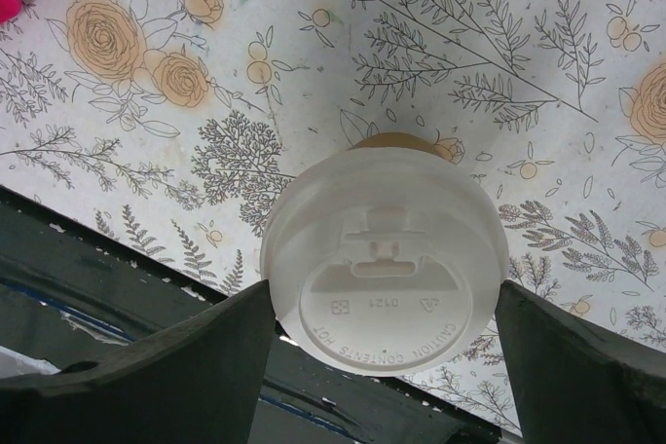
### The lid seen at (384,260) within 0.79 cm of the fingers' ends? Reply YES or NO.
NO

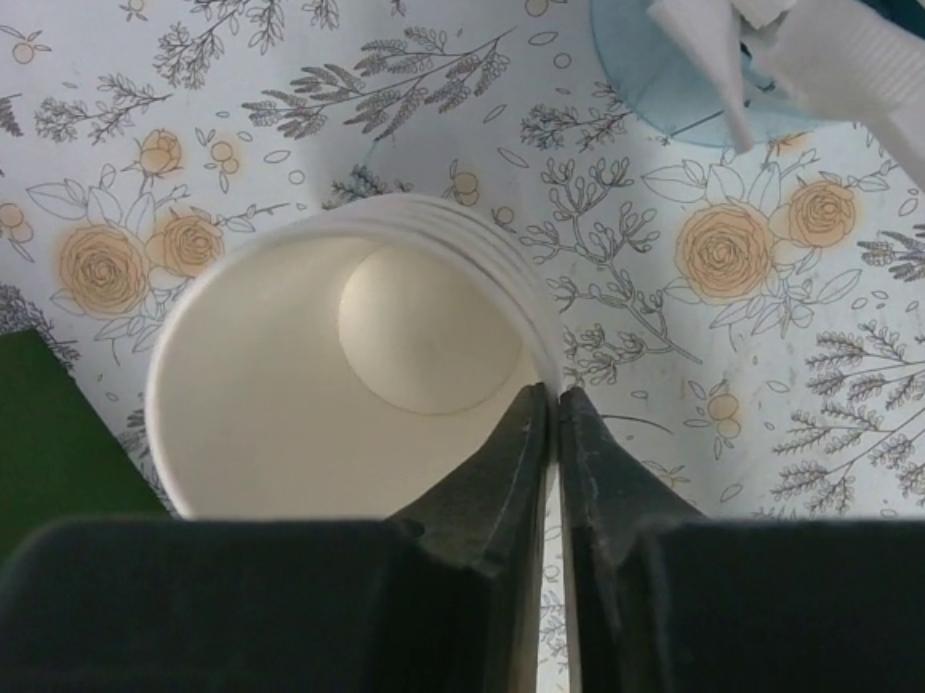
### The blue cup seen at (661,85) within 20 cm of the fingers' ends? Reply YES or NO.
YES

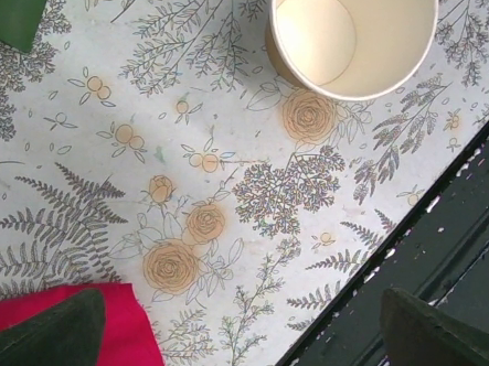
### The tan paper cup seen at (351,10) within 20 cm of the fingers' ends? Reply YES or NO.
NO

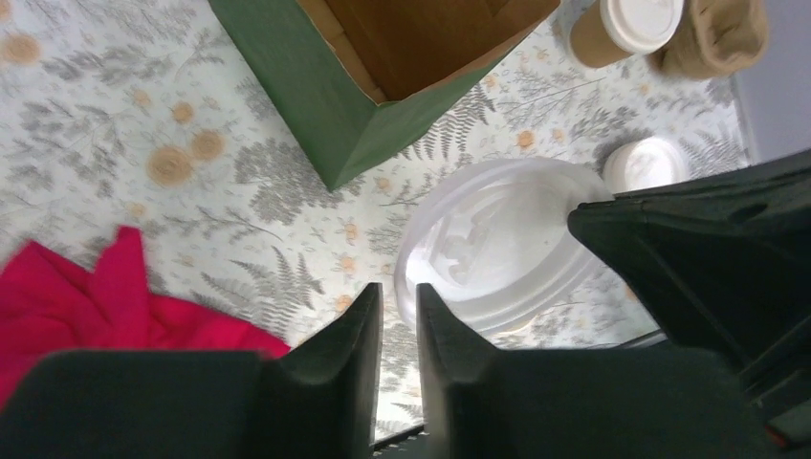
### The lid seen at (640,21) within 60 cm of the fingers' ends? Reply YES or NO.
YES

